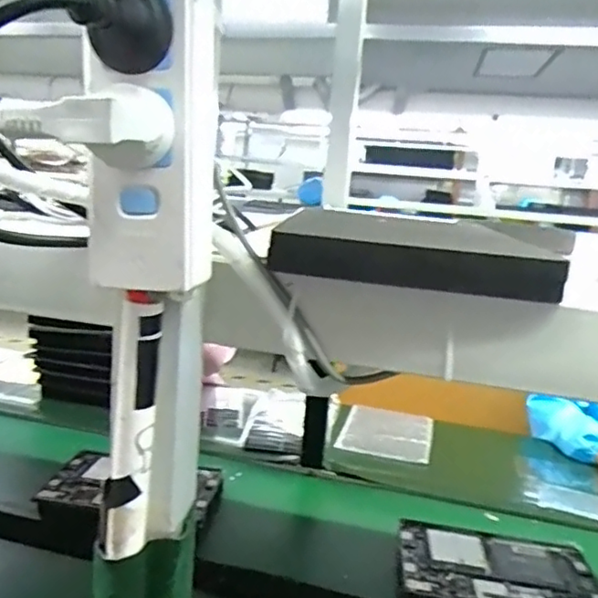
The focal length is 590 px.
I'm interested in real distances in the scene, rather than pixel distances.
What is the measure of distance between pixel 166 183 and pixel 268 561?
850 mm

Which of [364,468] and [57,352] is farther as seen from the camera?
[57,352]

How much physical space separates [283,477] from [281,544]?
0.397 feet

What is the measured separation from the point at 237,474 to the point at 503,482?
0.48m

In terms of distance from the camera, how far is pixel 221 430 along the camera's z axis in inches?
49.23

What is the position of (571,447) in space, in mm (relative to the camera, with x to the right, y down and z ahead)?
(566, 310, 1256)

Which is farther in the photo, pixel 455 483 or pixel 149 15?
pixel 455 483

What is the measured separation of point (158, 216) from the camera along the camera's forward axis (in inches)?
10.70

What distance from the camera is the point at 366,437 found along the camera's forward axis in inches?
47.90

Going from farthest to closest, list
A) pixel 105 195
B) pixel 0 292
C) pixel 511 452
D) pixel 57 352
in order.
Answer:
1. pixel 57 352
2. pixel 511 452
3. pixel 0 292
4. pixel 105 195

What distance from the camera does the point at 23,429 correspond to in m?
1.26

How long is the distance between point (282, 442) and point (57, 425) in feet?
1.60

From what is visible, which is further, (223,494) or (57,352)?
(57,352)

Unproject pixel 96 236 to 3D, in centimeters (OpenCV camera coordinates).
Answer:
(-9.8, -3.0, 28.0)

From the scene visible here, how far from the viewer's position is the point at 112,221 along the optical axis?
0.28 meters

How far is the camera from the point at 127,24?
0.787 ft

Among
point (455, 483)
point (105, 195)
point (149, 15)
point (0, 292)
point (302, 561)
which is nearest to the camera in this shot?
point (149, 15)

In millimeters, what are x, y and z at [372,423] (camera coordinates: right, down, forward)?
(159, 272, 1303)

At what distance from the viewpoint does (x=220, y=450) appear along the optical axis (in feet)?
3.72

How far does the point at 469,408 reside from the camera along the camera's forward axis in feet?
6.44

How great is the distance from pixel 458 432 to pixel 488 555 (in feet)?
1.61

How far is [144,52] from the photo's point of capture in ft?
0.83

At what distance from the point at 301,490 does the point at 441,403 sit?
105.1cm
